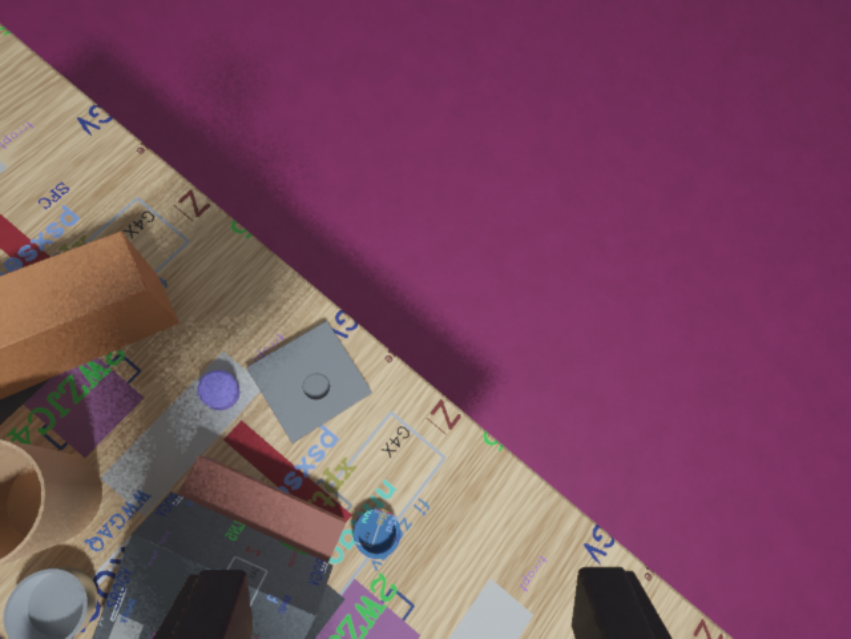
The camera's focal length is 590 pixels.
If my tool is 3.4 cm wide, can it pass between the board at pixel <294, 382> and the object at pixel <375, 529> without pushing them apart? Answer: Yes
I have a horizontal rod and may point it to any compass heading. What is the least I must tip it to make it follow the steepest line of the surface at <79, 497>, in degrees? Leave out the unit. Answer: 87
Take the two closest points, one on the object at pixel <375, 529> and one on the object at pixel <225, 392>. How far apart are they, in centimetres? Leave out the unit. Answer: 11.1
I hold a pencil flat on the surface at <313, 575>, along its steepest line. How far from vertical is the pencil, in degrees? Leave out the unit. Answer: 32
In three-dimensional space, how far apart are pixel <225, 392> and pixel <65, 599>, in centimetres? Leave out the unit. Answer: 15.0
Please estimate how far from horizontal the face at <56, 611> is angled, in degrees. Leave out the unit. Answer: 0
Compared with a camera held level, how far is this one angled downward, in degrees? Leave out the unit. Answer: 72
